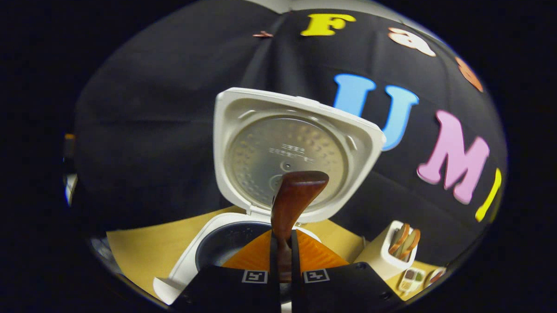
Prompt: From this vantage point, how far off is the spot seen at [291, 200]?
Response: 9.0 centimetres.

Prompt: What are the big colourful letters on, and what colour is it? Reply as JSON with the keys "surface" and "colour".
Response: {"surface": "cloth backdrop", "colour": "black"}

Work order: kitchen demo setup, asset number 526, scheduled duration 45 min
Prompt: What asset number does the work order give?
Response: Asset number 526

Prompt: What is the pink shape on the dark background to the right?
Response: It is a letter M.

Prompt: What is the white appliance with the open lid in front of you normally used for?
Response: Cooking rice

